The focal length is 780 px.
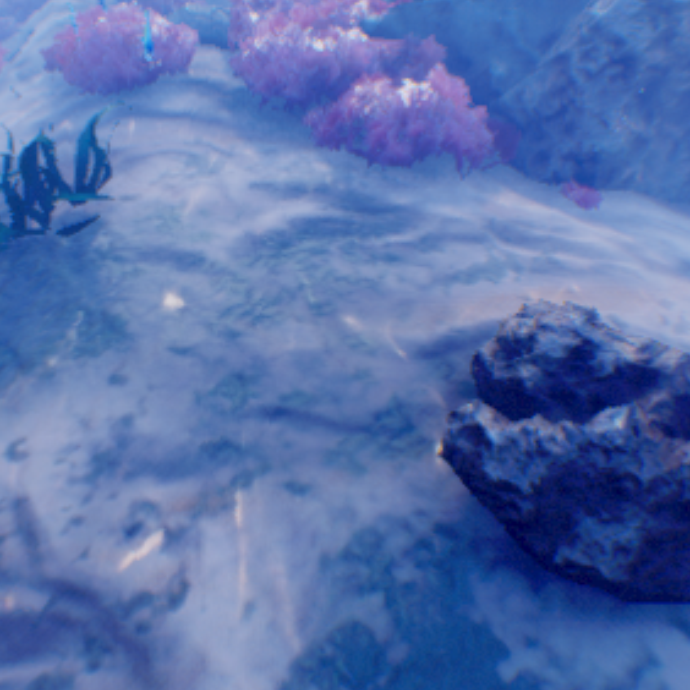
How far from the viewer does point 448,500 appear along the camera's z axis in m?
4.63

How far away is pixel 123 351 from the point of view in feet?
17.3

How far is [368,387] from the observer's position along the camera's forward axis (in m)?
5.14

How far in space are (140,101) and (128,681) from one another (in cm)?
635

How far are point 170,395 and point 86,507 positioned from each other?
89 centimetres

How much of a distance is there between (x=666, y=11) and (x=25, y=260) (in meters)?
6.50

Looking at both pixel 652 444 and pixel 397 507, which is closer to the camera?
pixel 652 444

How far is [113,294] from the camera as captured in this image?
5711 mm

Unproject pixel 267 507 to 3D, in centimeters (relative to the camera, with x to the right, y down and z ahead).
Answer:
(-47, 92, 450)

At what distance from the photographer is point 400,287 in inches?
239

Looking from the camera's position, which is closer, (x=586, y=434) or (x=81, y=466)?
(x=586, y=434)

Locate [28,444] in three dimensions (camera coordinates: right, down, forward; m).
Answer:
(-2.06, 0.64, 4.82)

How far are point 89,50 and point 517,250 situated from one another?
511 centimetres

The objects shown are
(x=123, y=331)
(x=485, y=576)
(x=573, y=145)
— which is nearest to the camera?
(x=485, y=576)

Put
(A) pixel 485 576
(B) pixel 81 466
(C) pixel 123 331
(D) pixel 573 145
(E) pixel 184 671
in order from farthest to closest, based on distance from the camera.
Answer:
(D) pixel 573 145
(C) pixel 123 331
(B) pixel 81 466
(A) pixel 485 576
(E) pixel 184 671

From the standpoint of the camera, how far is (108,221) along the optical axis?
6689 millimetres

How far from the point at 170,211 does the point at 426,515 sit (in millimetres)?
3629

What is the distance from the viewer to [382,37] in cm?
898

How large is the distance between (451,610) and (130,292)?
3160 millimetres

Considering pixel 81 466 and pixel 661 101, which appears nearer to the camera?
pixel 81 466

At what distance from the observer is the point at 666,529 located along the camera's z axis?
4.26 metres

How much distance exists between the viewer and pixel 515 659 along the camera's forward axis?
418 cm

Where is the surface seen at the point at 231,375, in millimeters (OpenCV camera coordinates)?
(-784, 197, 5127)
